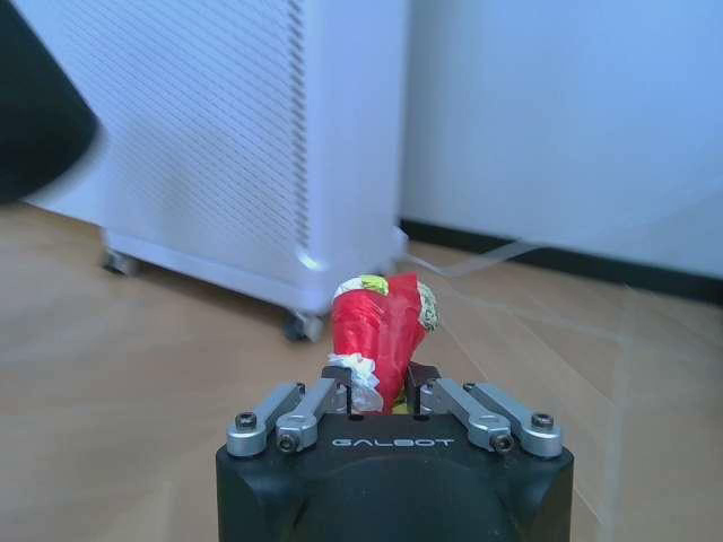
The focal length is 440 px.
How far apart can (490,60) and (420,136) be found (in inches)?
8.69

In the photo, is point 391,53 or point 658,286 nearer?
point 391,53

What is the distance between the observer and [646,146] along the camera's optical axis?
32.64 inches

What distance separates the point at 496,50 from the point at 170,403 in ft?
2.927

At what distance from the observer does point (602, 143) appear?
866 mm

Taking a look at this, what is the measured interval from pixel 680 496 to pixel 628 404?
0.476ft

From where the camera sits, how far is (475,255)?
107.3 cm

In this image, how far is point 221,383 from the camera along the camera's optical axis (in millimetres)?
628

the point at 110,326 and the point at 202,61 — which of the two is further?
the point at 110,326

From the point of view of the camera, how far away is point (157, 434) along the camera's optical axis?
0.536 metres

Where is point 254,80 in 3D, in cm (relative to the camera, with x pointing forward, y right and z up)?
(59.3, -13.8, 26.1)

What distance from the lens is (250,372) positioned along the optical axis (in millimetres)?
654

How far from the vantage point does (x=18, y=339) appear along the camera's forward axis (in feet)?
2.345

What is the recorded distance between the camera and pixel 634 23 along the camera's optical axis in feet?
2.552

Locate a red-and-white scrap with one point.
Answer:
(383,332)

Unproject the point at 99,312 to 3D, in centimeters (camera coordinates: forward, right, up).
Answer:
(80.1, -46.8, -6.9)

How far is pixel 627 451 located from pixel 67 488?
635 mm

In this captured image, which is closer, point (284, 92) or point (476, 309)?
point (284, 92)
